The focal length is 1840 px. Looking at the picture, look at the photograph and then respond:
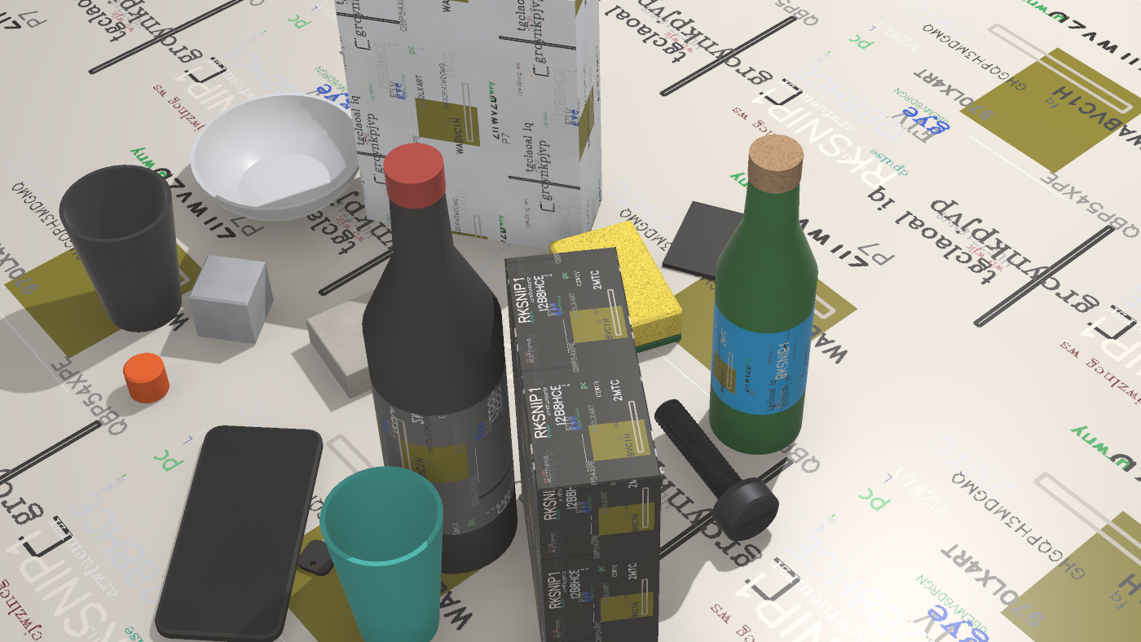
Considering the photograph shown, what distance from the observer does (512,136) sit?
1220 mm

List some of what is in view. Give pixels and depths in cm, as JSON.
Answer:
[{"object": "bottle", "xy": [764, 309], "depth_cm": 106.5}, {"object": "phone", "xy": [240, 535], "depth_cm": 112.2}]

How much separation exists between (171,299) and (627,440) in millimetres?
456

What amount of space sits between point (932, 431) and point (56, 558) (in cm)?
55.3

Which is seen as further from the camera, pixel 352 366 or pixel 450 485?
pixel 352 366

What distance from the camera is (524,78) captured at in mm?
1180

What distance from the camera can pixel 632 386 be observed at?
0.93 meters

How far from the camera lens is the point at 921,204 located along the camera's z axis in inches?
51.74

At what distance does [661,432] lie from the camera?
1.18m

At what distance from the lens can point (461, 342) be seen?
0.97 metres

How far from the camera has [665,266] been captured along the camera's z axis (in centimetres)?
127.7

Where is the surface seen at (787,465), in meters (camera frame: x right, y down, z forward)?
(0.137, 0.091, 1.158)

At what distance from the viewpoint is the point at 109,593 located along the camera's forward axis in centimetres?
110.5

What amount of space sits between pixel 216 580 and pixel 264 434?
113 mm

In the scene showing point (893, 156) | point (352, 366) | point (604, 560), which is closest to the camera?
point (604, 560)

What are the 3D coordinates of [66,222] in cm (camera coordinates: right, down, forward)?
(-32.4, -6.3, 118.3)

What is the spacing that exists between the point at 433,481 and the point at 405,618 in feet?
0.26

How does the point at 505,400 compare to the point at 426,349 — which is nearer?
the point at 426,349
